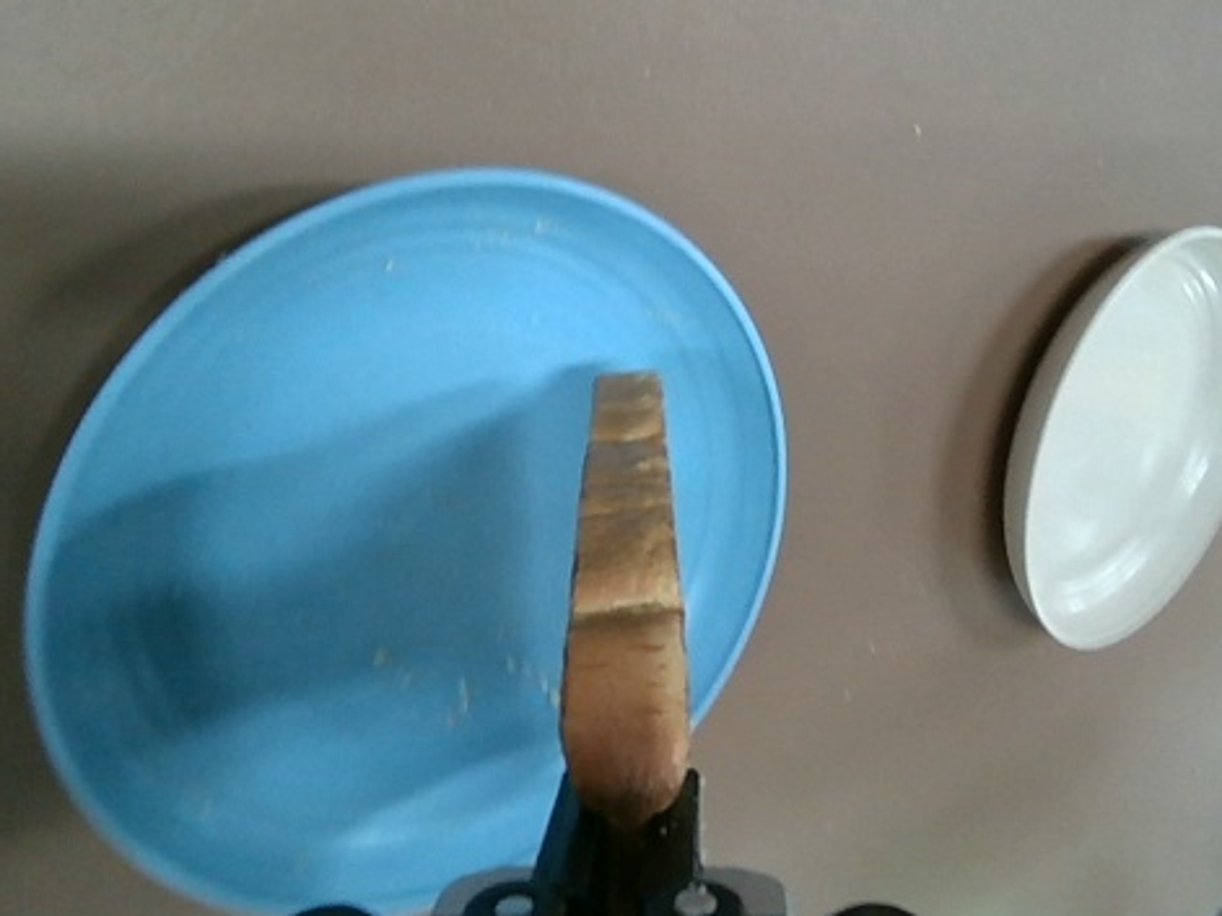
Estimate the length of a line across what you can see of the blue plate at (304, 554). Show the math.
True span ≈ 19.4 cm
Opposite edges: (82, 805), (719, 273)
Apparent span = √((719 − 82)² + (805 − 273)²) = 830 px
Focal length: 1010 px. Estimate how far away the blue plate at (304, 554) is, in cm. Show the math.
Distance from the camera = focal length × true span / apparent span = 1010 × 19.4 / 830 = 23.6 cm
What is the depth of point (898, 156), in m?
0.339
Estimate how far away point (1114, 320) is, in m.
0.430
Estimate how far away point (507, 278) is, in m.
0.254
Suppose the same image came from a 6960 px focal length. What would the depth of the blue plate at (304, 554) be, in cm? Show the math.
Distance from the camera = focal length × true span / apparent span = 6960 × 19.4 / 830 = 162.7 cm
